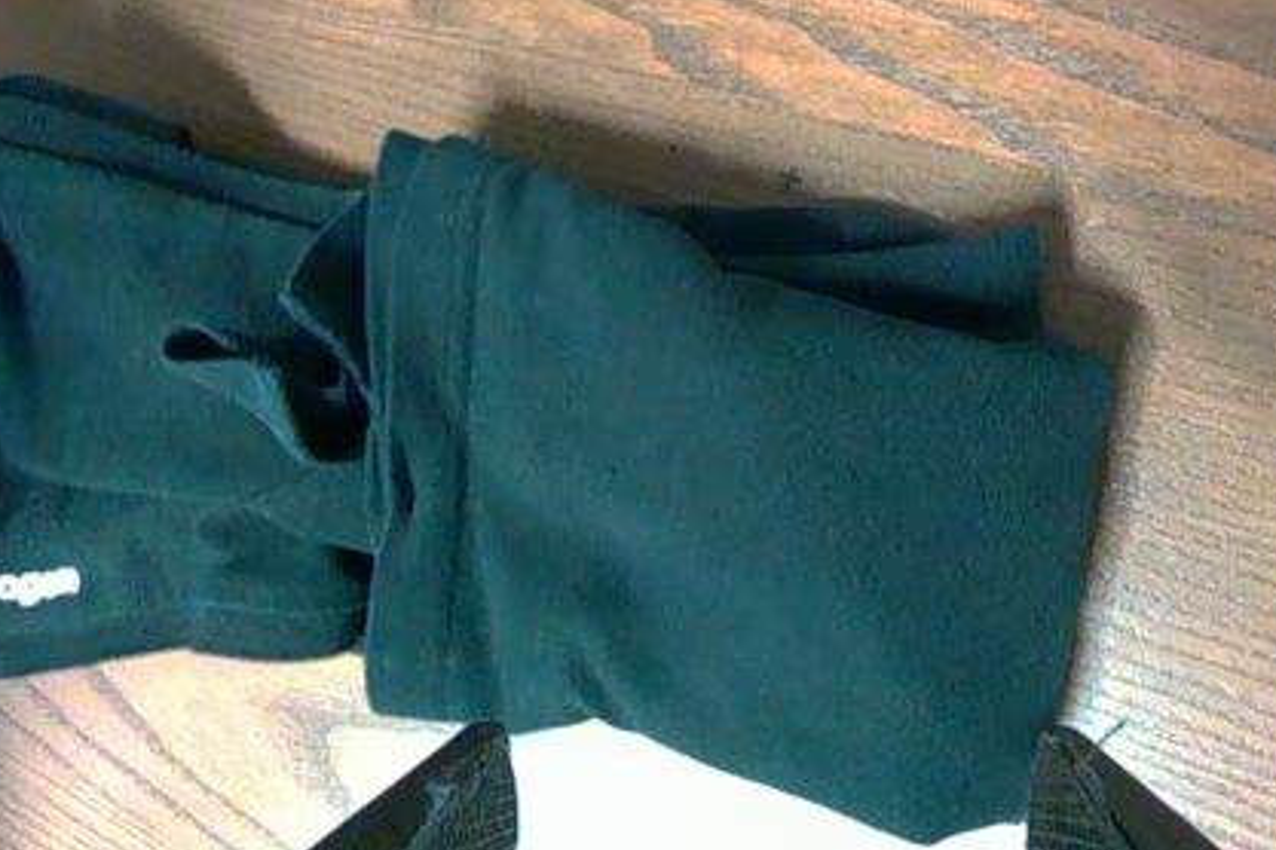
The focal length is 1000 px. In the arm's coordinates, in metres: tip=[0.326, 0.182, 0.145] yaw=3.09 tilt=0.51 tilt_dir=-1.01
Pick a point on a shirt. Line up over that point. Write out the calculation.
Shirt: at (720, 478)
Going straight down, the gripper lands at: (960, 584)
Error right in the picture ≈ -0.055 m
Error up in the picture ≈ 0.023 m
Picture right, in the arm's axes = (cos(yaw), sin(yaw)) = (cos(3.09), sin(3.09)) = (-0.999, 0.052)
Picture up, in the arm's axes = (-sin(yaw), cos(yaw)) = (-0.052, -0.999)
Move = error right × picture right + error up × picture up = -0.055 × (-0.999, 0.052) + 0.023 × (-0.052, -0.999) = (0.054, -0.026) m
Target = tip + move = (0.326, 0.182) + (0.054, -0.026) = (0.380, 0.156) m
Length of the move = √(0.054² + (-0.026)²) = 0.060 m
Lined up already (within 0.02 m)? 0.060 ≥ 0.02, so no
